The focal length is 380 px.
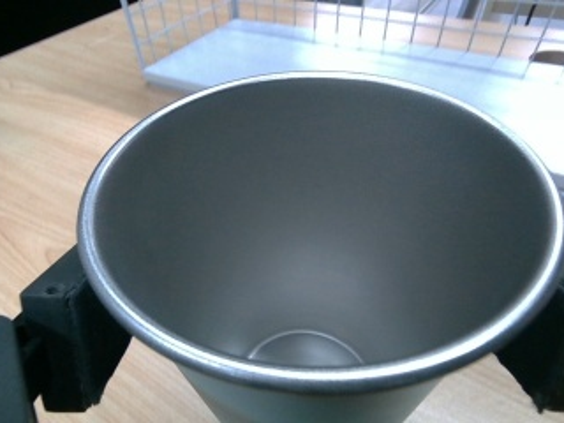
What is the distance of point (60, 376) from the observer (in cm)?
6.9

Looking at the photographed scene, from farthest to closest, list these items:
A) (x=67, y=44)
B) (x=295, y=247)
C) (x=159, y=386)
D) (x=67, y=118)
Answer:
1. (x=67, y=44)
2. (x=67, y=118)
3. (x=159, y=386)
4. (x=295, y=247)

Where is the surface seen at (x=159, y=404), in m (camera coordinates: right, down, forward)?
(-0.051, 0.080, 0.156)

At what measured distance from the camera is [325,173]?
113 mm

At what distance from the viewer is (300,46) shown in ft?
1.225

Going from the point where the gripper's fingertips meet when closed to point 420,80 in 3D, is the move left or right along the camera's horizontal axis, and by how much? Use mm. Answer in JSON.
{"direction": "right", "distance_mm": 107}

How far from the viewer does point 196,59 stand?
36.7cm

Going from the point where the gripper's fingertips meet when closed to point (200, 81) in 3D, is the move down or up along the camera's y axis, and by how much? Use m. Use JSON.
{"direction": "up", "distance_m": 0.119}

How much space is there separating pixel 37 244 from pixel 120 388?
0.115 meters

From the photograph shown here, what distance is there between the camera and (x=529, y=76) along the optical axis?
0.308 metres

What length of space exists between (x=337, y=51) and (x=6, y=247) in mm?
310

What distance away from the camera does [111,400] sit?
0.158 meters

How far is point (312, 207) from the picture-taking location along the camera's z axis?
0.121m

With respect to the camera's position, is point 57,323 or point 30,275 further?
point 30,275

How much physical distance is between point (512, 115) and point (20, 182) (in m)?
0.350

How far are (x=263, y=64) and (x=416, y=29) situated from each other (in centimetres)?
19.5

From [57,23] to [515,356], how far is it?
4.127 ft

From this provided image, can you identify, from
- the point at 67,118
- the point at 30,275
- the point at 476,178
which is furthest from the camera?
the point at 67,118

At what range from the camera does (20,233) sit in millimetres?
232

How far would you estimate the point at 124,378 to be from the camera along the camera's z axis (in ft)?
0.540

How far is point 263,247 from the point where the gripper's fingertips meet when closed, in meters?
0.018

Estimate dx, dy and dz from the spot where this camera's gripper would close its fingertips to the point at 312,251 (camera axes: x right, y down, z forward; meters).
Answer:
(0.006, 0.007, 0.017)

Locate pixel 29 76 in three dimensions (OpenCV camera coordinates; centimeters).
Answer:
(-27.1, -14.5, 39.7)

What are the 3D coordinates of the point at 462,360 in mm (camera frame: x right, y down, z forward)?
(22, 18, 47)

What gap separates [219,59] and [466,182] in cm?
32.6

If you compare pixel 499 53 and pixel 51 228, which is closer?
pixel 51 228

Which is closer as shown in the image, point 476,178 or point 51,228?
point 476,178
